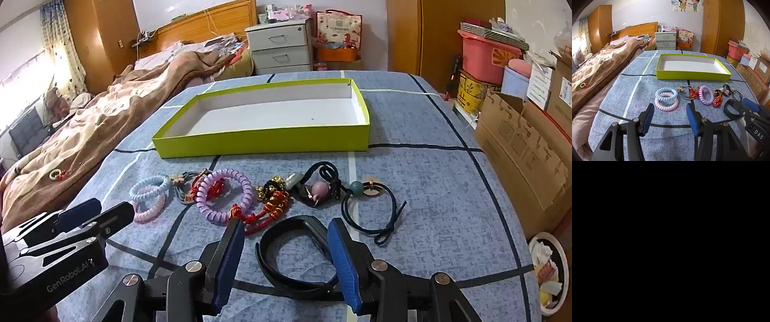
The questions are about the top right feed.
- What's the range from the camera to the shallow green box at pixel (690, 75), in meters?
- 0.227 meters
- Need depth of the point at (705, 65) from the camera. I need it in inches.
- 12.5 inches
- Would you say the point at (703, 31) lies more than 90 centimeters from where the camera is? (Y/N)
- Y
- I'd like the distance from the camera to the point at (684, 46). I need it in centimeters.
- 149.3 centimeters
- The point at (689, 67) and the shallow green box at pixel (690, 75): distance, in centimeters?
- 8.3 centimeters
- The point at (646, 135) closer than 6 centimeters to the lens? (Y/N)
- N
